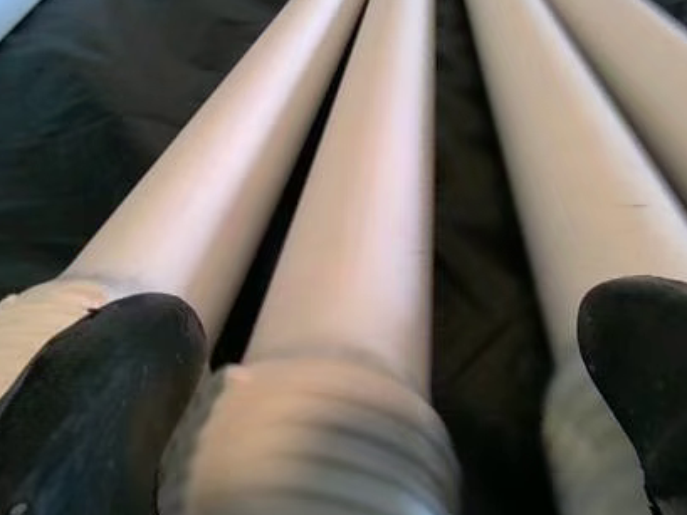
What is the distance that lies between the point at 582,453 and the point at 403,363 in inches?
1.23

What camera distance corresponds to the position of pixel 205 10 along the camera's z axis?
0.353m

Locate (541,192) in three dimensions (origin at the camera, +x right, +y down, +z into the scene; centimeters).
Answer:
(4.6, -1.5, 15.7)

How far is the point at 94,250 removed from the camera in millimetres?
138

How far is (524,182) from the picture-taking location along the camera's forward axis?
165mm

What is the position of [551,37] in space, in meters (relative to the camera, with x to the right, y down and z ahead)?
(0.068, -0.072, 0.218)

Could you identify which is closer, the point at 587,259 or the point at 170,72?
the point at 587,259

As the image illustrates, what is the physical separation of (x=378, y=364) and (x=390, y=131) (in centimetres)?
8.5

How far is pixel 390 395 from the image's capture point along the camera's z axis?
101 millimetres

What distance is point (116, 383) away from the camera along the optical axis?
72 mm

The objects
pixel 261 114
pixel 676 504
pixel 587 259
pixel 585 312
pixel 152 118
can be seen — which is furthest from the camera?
pixel 152 118

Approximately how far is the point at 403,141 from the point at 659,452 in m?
0.113

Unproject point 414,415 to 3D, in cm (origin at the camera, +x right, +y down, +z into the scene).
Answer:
(1.0, 2.3, 10.0)

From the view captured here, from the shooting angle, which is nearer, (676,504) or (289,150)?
(676,504)

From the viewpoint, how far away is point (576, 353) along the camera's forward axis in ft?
0.372

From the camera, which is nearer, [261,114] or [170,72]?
[261,114]

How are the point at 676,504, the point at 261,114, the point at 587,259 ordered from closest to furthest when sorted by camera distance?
the point at 676,504
the point at 587,259
the point at 261,114

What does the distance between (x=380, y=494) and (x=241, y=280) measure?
0.082m

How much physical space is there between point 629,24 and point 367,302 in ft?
0.509

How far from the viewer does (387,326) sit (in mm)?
121

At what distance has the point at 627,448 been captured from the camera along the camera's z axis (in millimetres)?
95

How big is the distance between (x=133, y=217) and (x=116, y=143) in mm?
101

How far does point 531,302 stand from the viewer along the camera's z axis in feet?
0.549
